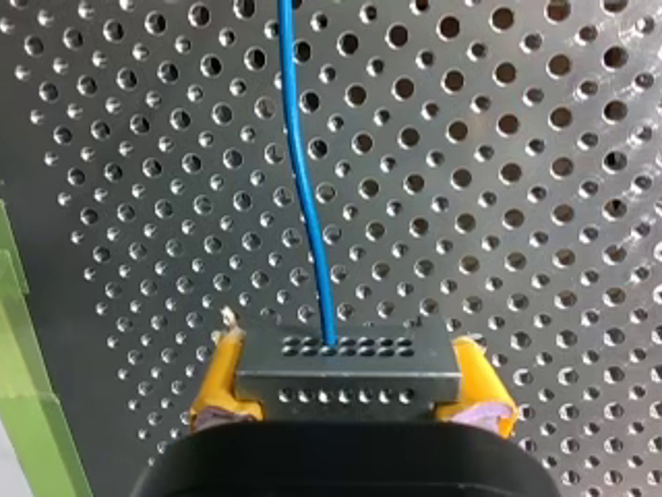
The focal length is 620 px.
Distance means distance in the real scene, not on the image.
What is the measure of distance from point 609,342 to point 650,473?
0.078m

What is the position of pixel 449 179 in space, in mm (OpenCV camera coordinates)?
(51, -30, 266)

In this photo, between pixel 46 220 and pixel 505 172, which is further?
pixel 46 220

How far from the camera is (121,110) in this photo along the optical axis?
0.934 feet

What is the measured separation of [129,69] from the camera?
0.277 m

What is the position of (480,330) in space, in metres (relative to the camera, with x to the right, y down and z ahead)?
(0.070, 0.038, 0.290)

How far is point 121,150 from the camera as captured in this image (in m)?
0.293

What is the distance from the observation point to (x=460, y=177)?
0.882ft

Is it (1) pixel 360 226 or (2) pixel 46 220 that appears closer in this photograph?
(1) pixel 360 226

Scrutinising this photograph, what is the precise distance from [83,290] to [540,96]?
0.240 m

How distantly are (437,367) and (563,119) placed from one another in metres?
0.173

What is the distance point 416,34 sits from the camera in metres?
0.248

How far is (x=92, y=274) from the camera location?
32.4 centimetres

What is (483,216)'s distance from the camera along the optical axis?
27.0 centimetres

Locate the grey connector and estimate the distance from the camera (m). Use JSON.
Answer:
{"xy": [348, 367], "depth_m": 0.114}

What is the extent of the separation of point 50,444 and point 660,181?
355mm

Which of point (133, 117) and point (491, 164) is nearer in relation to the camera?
point (491, 164)

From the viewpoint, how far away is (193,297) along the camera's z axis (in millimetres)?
314
